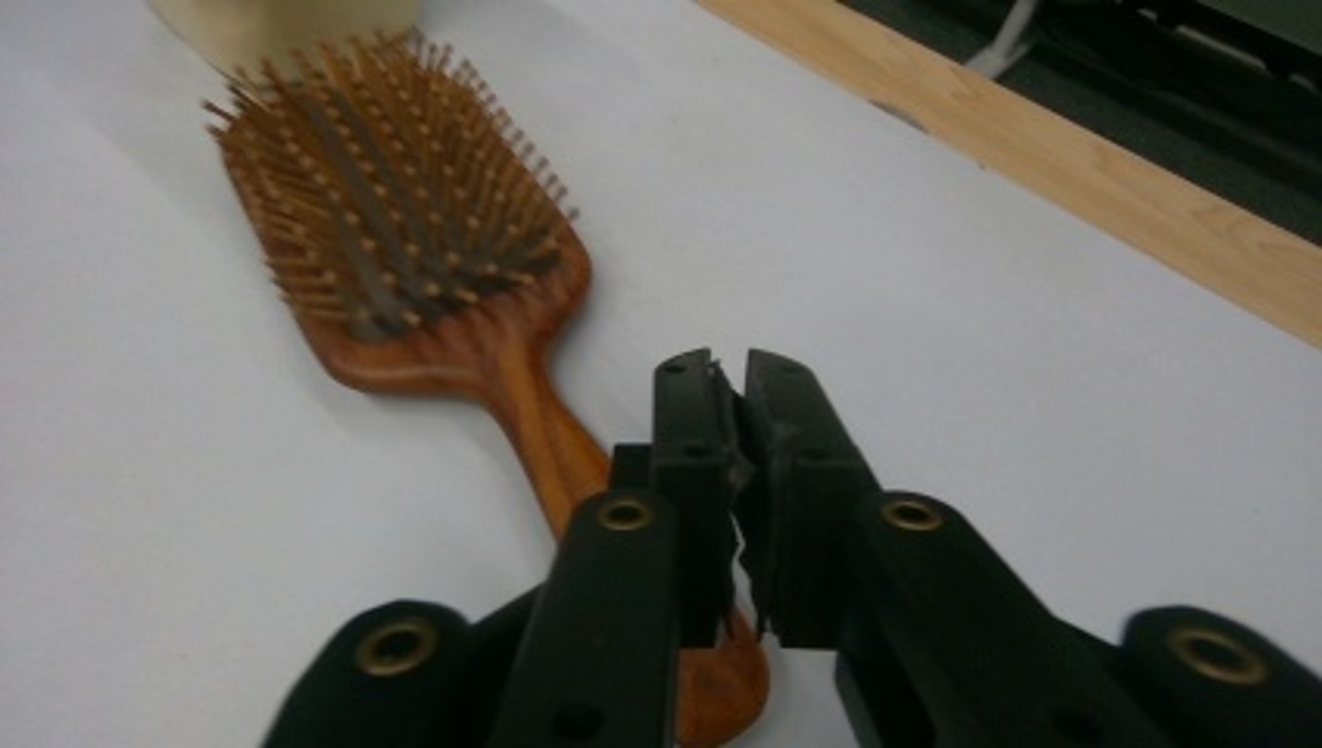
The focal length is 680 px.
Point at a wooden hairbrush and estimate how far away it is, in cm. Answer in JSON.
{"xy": [400, 194], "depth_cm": 18.7}
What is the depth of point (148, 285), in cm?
19.6
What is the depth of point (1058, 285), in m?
0.237
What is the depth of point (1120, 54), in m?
1.503
